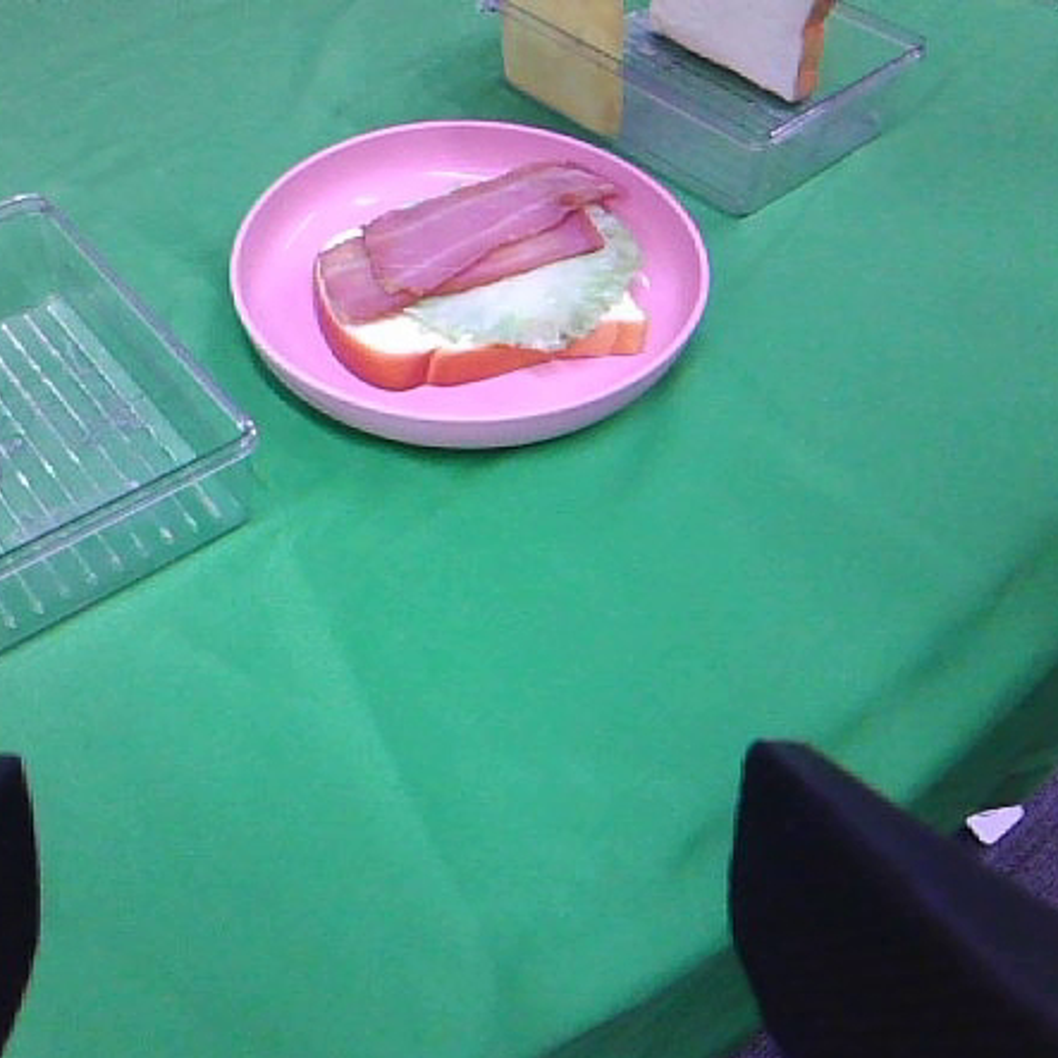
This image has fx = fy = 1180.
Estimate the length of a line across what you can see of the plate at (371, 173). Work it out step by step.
Real size ≈ 20.7 cm
Edge pixels: (232, 284), (708, 284)
Apparent size = 708 − 232 = 476 px
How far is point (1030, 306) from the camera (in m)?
0.54
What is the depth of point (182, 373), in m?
0.47
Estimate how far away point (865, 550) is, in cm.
45.3
